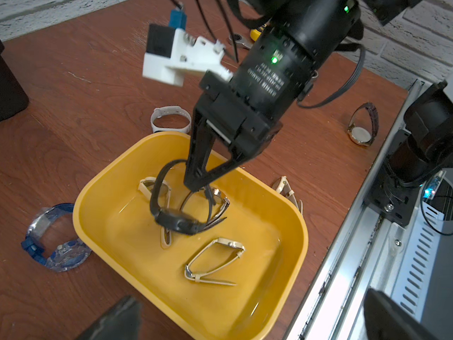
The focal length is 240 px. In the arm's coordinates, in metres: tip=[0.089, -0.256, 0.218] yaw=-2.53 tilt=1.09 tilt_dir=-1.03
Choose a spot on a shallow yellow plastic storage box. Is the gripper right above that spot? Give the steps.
Shallow yellow plastic storage box: pixel (112, 230)
Going straight down, the gripper lands at: (230, 327)
Offset right in the image: about -0.154 m
Offset up in the image: about 0.096 m
Image right, in the arm's axes = (cos(yaw), sin(yaw)) = (cos(-2.53), sin(-2.53)) = (-0.819, -0.574)
Image up, in the arm's axes = (-sin(yaw), cos(yaw)) = (0.574, -0.819)
Move = offset right * image right + offset up * image up = -0.154 * (-0.819, -0.574) + 0.096 * (0.574, -0.819) = (0.181, 0.010) m
Target = tip + move = (0.089, -0.256) + (0.181, 0.010) = (0.270, -0.246) m
Length of the move = sqrt(0.181^2 + 0.010^2) = 0.181 m
Lined up (within 0.02 m)? 0.181 >= 0.02, so no
